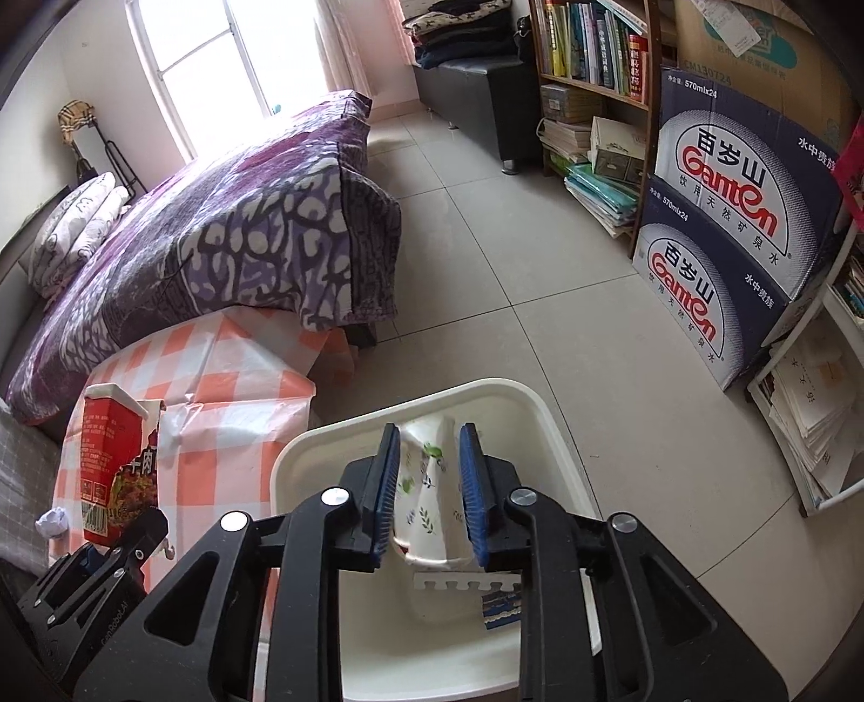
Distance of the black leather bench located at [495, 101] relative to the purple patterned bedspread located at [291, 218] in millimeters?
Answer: 762 mm.
